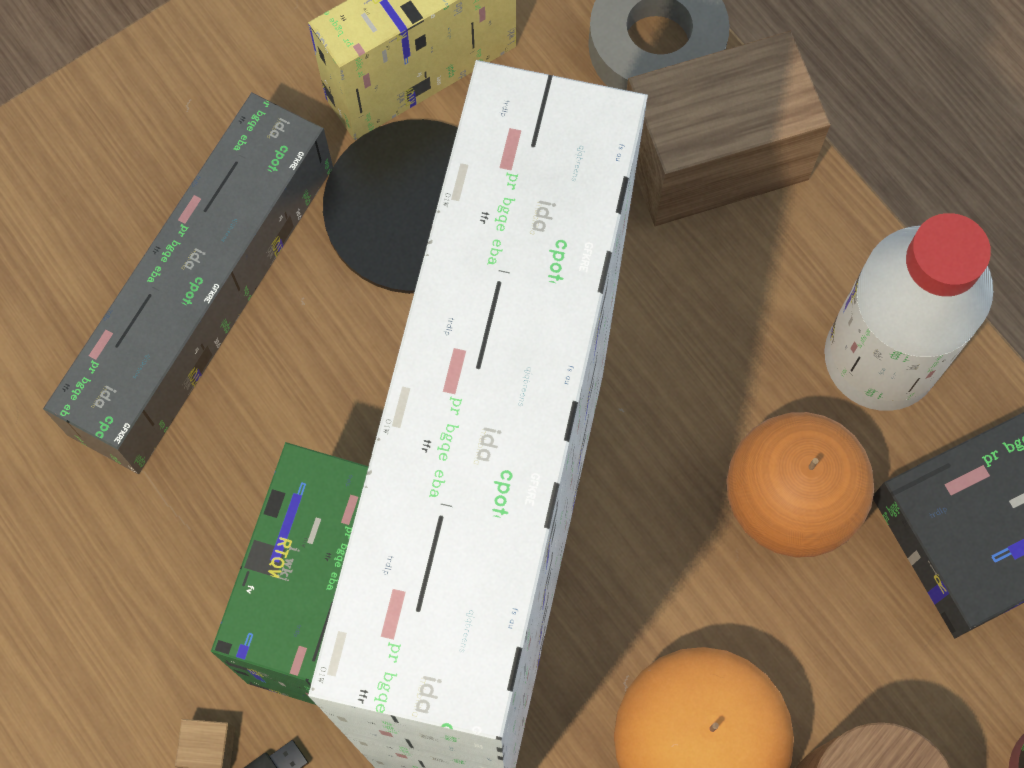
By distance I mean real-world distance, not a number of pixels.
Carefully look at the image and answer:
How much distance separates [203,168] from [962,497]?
0.366 meters

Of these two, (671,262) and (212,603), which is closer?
(212,603)

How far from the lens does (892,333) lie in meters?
0.674

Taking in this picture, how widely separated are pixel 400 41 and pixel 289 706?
0.978 ft

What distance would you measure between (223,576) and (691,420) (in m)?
0.222

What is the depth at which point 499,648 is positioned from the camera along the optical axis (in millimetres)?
449

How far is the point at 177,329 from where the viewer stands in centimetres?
72.4

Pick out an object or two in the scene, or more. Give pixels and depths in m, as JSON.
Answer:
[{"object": "box", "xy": [403, 52], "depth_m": 0.753}]

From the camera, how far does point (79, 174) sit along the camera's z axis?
0.795 meters

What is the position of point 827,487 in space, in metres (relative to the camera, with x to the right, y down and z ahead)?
(0.131, 0.043, 0.688)

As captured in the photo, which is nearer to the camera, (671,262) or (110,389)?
(110,389)

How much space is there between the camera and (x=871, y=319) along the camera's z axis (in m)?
0.682

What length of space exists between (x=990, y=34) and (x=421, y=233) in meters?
1.141

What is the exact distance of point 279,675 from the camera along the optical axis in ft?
2.099

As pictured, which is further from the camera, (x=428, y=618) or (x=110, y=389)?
(x=110, y=389)

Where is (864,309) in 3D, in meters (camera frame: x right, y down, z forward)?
(0.146, -0.031, 0.685)

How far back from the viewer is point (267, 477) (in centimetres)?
74.8

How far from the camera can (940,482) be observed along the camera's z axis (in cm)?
71.8
